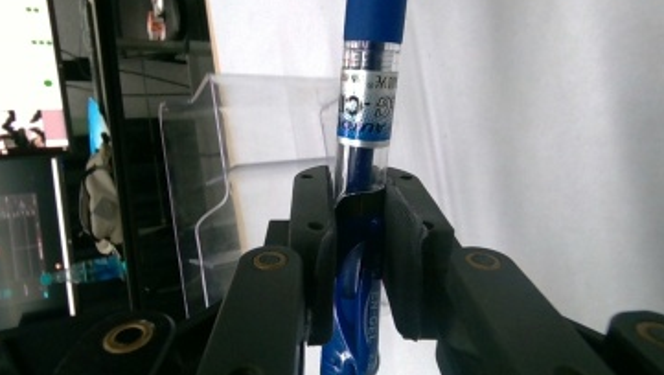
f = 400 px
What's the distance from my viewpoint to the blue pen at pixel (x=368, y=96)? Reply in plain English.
The blue pen at pixel (x=368, y=96) sits 94 millimeters from the camera.
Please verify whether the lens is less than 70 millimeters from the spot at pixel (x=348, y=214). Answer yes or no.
No
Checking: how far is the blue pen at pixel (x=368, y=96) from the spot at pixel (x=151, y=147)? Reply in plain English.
Between the blue pen at pixel (x=368, y=96) and the spot at pixel (x=151, y=147), the distance is 1857 millimeters.
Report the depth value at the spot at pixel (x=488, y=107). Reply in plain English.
The camera's distance to the spot at pixel (x=488, y=107) comes out to 157 millimeters.
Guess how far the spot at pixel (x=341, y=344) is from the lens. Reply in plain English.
The depth of the spot at pixel (x=341, y=344) is 103 millimeters.
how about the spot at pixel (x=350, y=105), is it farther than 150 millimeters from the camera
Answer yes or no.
No
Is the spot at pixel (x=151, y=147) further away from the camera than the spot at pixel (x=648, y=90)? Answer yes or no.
Yes
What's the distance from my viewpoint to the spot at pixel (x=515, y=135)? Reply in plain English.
The depth of the spot at pixel (x=515, y=135) is 148 millimeters.
